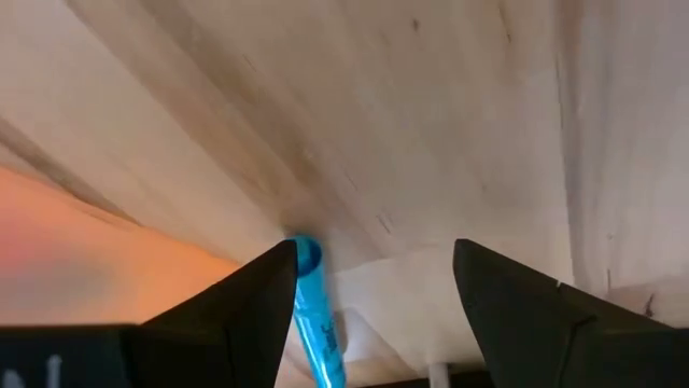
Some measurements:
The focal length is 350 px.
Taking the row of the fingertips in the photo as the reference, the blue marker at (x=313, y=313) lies below it.
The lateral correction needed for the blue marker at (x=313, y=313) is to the left.
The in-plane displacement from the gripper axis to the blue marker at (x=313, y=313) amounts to 0.024 metres to the left and 0.036 metres down.
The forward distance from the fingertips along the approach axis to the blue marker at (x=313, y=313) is 0.019 metres.
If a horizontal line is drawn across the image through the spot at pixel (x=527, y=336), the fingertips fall above it.
